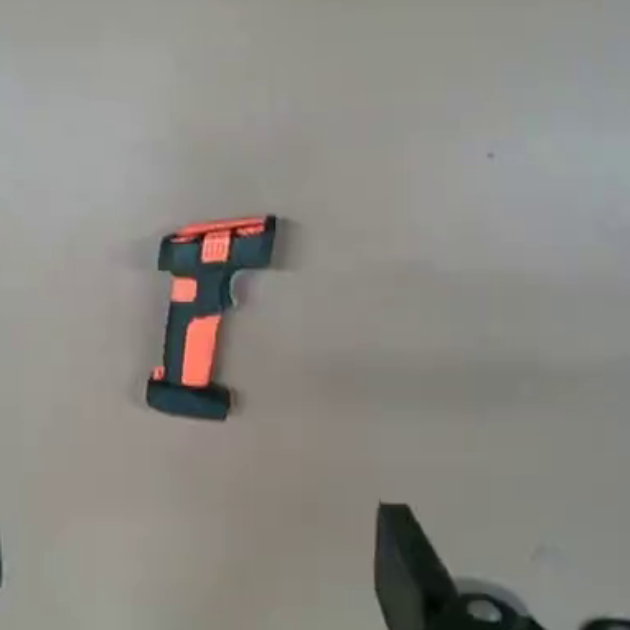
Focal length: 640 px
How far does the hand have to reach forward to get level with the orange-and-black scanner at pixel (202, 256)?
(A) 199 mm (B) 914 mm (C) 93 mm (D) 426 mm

(D) 426 mm

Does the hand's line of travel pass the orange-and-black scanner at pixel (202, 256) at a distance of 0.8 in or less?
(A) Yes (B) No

(B) No

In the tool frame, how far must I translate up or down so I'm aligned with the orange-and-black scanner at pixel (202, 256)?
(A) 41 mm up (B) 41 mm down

(A) 41 mm up

